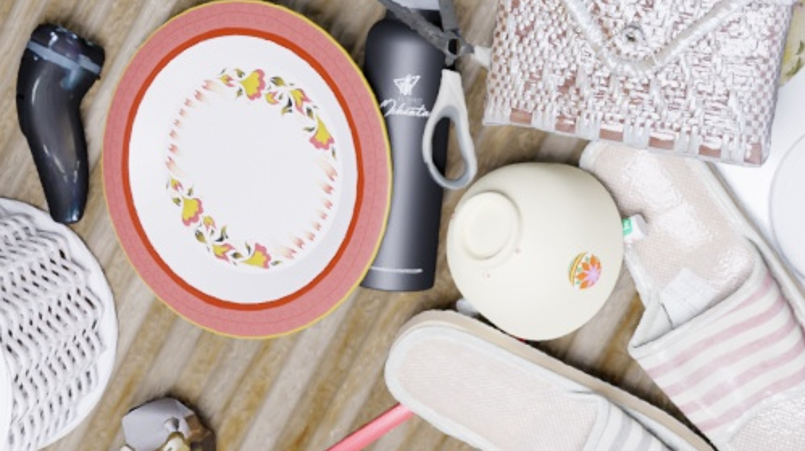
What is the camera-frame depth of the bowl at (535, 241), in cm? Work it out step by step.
Edges: (445, 251), (623, 251)
Real size parallel to the image plane ≈ 11.4 cm
Apparent size = 623 - 445 = 178 px
Focal length ≈ 1480 px
Distance = focal length * real size / apparent size = 1480 * 11.4 / 178 = 94.8 cm
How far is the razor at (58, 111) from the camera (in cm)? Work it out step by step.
Edges: (70, 29), (50, 214)
Real size parallel to the image plane ≈ 13.0 cm
Apparent size = sqrt((70 - 50)^2 + (214 - 29)^2) = 186 px
Distance = focal length * real size / apparent size = 1480 * 13.0 / 186 = 103.4 cm
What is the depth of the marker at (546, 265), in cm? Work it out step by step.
Edges: (446, 235), (645, 235)
Real size parallel to the image plane ≈ 13.2 cm
Apparent size = 645 - 446 = 199 px
Distance = focal length * real size / apparent size = 1480 * 13.2 / 199 = 98.2 cm
